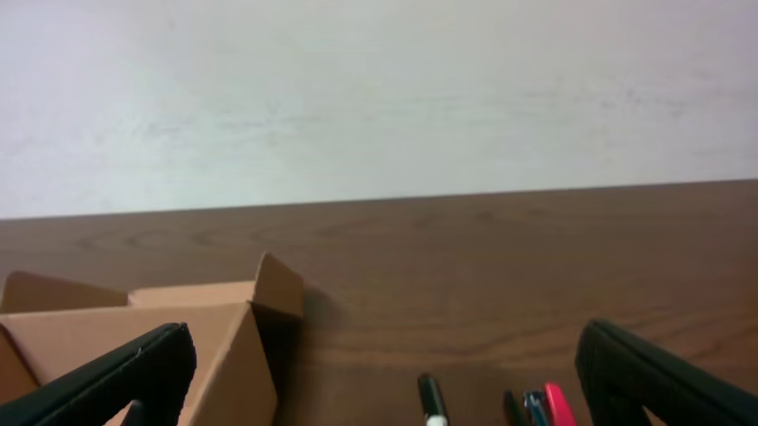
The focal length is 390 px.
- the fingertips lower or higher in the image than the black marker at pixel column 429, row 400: Higher
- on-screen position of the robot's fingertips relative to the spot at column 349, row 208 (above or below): Below
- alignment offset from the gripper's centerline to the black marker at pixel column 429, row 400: Right 3.9 cm, down 17.3 cm
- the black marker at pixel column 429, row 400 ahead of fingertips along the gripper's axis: 12.7 cm
